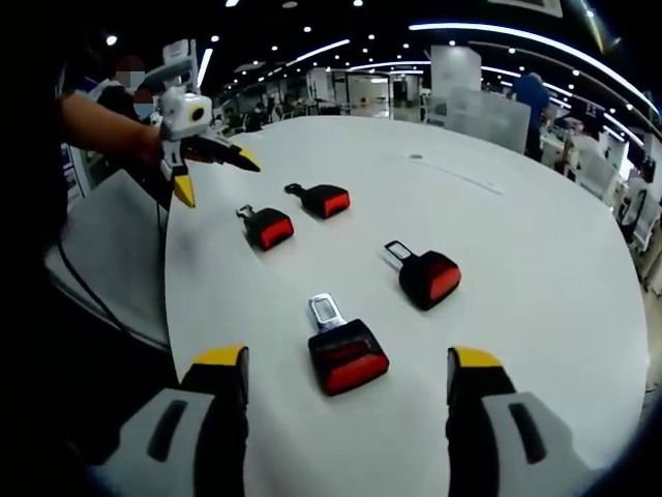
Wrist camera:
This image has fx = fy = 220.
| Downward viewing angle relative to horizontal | 40° |
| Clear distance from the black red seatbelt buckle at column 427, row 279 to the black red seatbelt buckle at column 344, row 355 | 5.9cm |
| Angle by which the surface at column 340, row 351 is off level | 2° |
